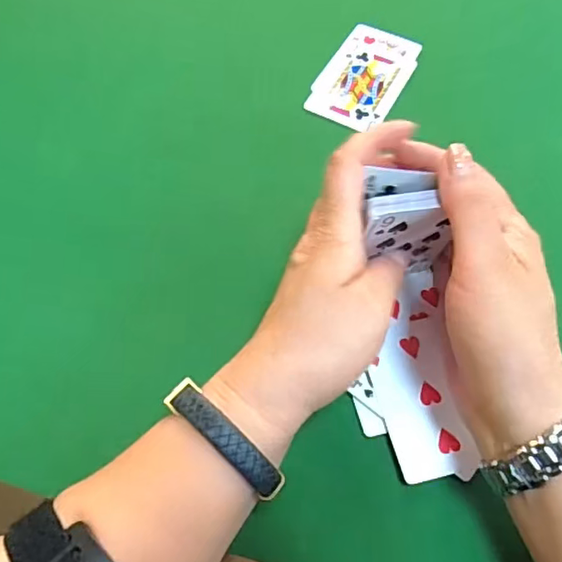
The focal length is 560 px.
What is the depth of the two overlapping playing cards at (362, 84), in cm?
43.0
